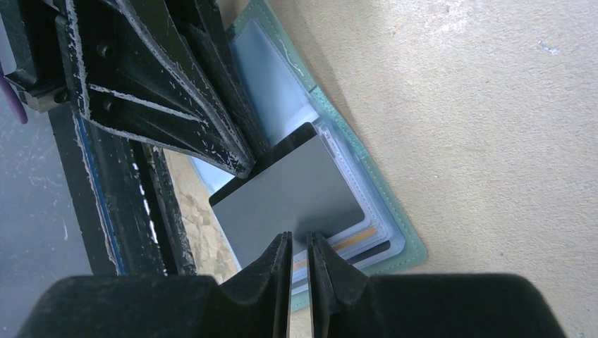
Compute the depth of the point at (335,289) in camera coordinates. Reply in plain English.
Its depth is about 2.9 inches.
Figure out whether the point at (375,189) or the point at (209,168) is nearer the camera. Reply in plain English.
the point at (375,189)
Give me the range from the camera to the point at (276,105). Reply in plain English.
Approximately 6.8 inches.
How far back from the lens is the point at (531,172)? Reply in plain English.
4.9 inches.
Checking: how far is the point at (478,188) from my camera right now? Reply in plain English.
Somewhere near 5.4 inches.
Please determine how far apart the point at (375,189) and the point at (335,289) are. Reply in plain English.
approx 3.5 inches
